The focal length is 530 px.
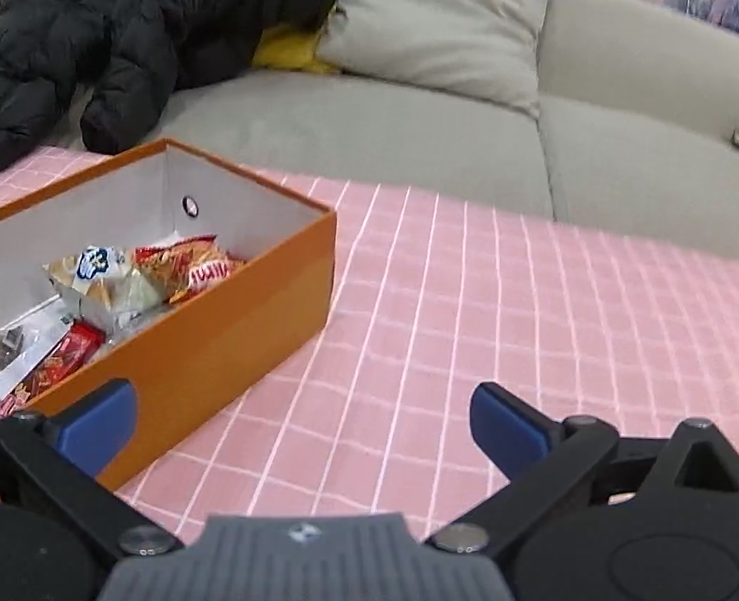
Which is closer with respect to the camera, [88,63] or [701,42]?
[88,63]

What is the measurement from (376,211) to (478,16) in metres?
0.606

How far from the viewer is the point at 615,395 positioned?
0.432 m

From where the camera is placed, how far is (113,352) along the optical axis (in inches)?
10.35

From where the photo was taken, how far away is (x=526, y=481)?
74mm

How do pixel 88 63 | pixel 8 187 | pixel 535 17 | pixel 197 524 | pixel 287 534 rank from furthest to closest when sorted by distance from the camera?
pixel 535 17 → pixel 88 63 → pixel 8 187 → pixel 197 524 → pixel 287 534

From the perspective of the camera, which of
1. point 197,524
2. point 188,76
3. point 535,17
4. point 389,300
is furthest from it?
point 535,17

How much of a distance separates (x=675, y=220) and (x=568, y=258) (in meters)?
0.270

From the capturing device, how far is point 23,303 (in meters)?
0.411

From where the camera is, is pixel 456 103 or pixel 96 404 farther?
pixel 456 103

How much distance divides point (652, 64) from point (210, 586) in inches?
53.67

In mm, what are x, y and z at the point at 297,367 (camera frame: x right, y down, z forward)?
(-57, 54, 424)

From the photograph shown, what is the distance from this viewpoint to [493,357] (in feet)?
1.496

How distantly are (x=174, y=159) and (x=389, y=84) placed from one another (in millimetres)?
584

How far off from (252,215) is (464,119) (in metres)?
0.549

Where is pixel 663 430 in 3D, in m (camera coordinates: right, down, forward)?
(0.256, 0.115, 0.404)

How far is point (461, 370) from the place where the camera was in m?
0.442

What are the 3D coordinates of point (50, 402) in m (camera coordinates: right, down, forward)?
(-0.161, 0.056, 0.235)

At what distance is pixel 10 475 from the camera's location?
7.1cm

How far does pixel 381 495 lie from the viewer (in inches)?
13.60

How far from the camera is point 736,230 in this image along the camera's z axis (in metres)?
0.711

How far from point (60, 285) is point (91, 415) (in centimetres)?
34.2

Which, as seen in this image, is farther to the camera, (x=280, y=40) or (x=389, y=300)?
(x=280, y=40)
